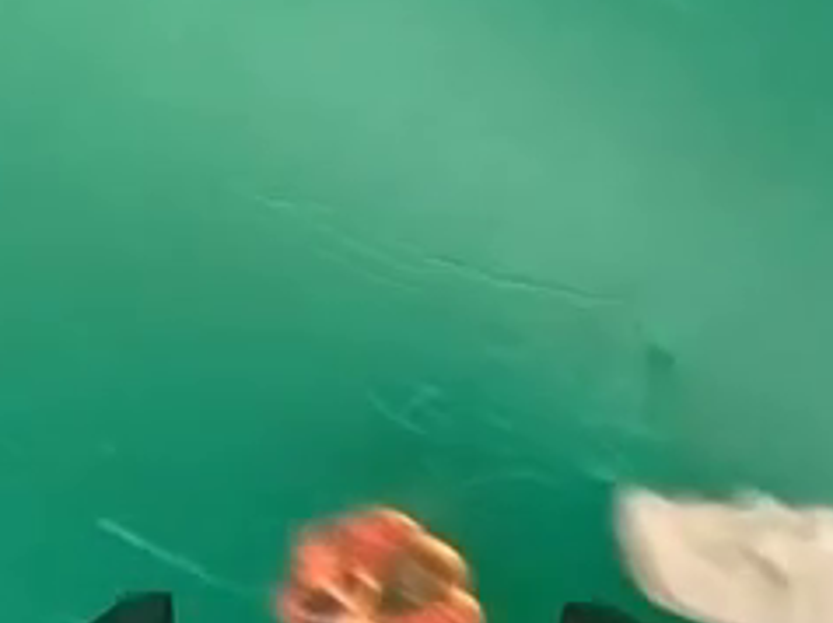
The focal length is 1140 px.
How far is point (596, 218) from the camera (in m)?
0.135
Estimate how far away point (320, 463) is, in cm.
14.3
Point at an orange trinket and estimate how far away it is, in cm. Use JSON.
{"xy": [376, 610], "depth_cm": 14.0}
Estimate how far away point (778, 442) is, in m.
0.131
